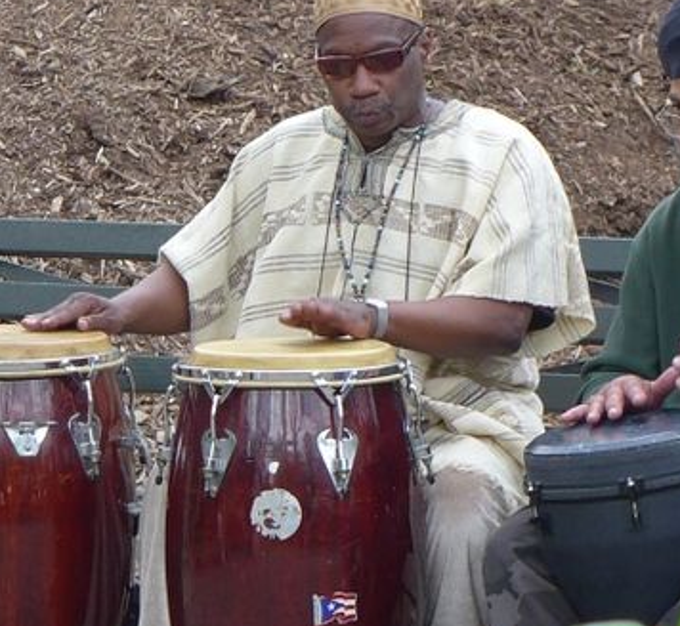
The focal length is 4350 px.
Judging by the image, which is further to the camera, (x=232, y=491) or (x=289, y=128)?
(x=289, y=128)

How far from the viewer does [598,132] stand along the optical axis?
1449 cm

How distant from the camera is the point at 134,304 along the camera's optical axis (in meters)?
8.79

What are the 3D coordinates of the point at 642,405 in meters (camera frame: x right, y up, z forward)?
(0.53, -0.16, 7.61)

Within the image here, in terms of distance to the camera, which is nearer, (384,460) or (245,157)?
(384,460)

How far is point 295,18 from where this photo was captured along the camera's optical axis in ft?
49.5

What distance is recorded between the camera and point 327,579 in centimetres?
756

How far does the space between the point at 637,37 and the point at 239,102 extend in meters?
1.57

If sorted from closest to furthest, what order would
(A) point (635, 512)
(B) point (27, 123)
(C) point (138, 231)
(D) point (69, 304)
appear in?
(A) point (635, 512) → (D) point (69, 304) → (C) point (138, 231) → (B) point (27, 123)

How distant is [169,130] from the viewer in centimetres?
1431

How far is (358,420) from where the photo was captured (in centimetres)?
755

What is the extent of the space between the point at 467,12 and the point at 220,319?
631cm

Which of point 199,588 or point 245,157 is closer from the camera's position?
point 199,588

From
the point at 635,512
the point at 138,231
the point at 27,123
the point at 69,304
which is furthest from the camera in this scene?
the point at 27,123

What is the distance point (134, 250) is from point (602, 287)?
1.10 m

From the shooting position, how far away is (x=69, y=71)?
14.7 meters

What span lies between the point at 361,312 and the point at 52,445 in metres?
0.61

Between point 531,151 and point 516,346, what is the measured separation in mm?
477

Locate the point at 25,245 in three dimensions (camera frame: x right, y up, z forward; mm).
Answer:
(-737, 159, 10211)

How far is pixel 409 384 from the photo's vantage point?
7792 millimetres

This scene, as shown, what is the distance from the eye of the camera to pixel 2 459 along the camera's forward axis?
785cm

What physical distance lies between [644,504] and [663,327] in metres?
1.15

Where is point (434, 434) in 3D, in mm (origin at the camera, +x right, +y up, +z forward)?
(181, -232, 8324)
